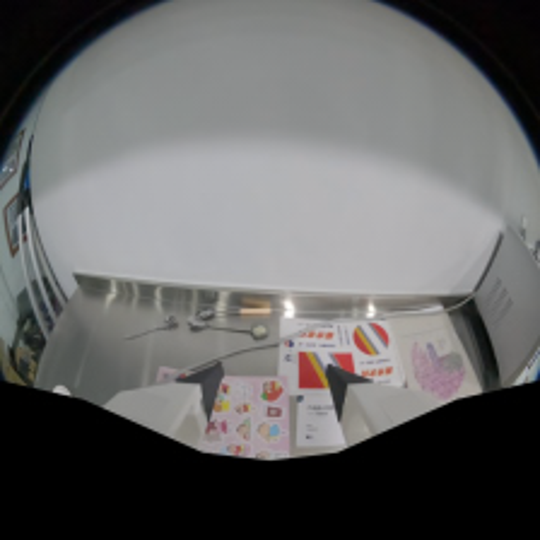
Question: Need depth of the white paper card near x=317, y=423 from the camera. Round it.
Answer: about 23 cm

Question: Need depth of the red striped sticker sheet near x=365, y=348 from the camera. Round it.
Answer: about 34 cm

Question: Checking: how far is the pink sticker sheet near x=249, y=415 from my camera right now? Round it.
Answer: about 24 cm

